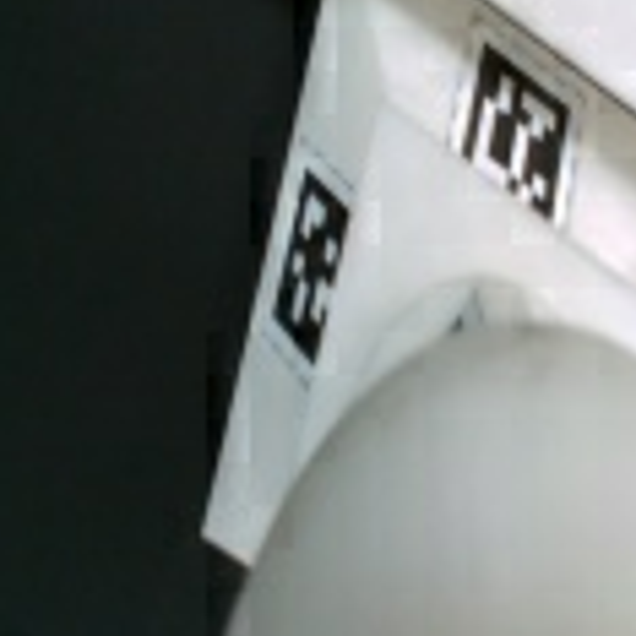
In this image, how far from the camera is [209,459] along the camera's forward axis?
0.206 meters

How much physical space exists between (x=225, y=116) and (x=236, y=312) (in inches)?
1.00

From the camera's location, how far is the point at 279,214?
0.189 meters

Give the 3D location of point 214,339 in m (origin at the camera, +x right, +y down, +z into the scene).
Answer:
(-0.024, 0.003, 0.203)

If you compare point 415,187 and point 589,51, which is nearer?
point 415,187

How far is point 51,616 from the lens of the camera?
215 millimetres

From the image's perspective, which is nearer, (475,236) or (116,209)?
(475,236)

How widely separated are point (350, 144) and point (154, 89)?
0.159 feet

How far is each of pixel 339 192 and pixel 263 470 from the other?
0.129ft

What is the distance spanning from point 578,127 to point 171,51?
9.1 centimetres

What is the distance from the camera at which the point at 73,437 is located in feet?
0.688

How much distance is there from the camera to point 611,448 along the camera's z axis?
2.48 inches

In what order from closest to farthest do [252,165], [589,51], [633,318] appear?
[633,318]
[589,51]
[252,165]

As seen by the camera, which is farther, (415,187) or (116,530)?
(116,530)

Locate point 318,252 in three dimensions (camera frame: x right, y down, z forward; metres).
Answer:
(0.000, -0.008, 0.182)

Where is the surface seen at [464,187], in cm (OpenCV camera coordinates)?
(2.3, -1.1, 13.2)

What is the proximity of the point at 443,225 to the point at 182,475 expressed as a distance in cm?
9.5

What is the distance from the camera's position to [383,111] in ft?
0.435

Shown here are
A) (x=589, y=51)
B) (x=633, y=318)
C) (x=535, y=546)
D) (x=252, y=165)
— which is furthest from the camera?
(x=252, y=165)

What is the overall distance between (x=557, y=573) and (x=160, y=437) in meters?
0.156

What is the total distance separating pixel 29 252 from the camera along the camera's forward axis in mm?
206

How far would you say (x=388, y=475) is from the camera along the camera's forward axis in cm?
6.5

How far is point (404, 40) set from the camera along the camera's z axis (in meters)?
0.176
